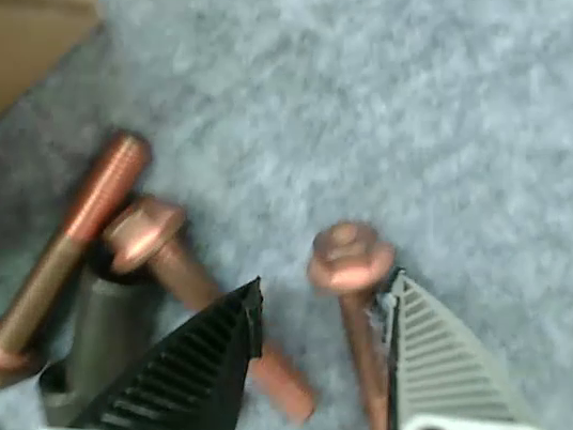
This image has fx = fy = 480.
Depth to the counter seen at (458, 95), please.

The photo places the counter seen at (458, 95) at a depth of 10.7 cm.

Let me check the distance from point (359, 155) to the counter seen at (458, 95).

The counter seen at (458, 95) lies at a distance from point (359, 155) of about 2.5 cm.

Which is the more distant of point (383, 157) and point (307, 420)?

As for point (383, 157) and point (307, 420), the farther away is point (307, 420).

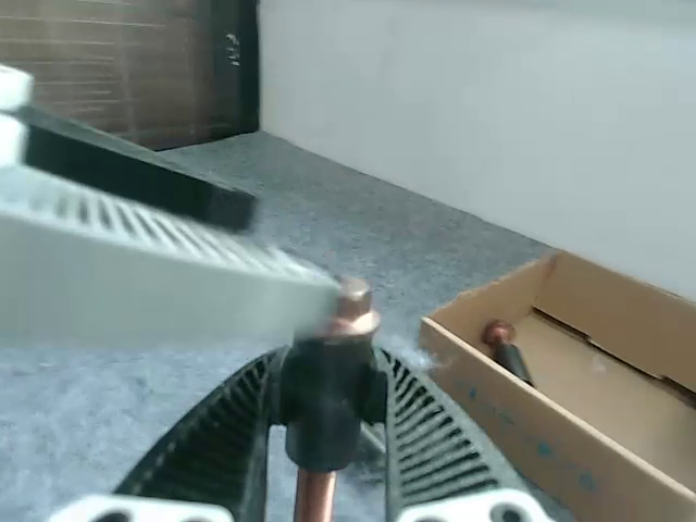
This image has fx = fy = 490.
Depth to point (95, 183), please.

The photo places point (95, 183) at a depth of 11.7 cm.

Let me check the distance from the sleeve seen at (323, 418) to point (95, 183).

Point (95, 183) lies at a distance from the sleeve seen at (323, 418) of about 7.7 cm.

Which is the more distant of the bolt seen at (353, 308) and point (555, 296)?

As for the bolt seen at (353, 308) and point (555, 296), the farther away is point (555, 296).

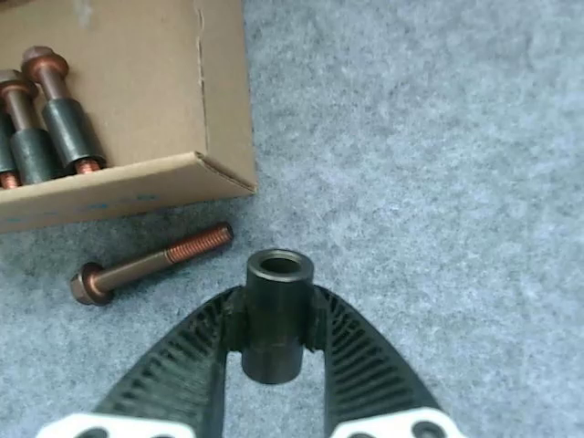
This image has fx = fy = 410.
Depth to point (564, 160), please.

The photo places point (564, 160) at a depth of 15.4 cm.

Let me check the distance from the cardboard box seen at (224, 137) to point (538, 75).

Point (538, 75) lies at a distance from the cardboard box seen at (224, 137) of about 12.3 cm.

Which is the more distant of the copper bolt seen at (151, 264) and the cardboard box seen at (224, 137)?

As for the copper bolt seen at (151, 264) and the cardboard box seen at (224, 137), the farther away is the copper bolt.

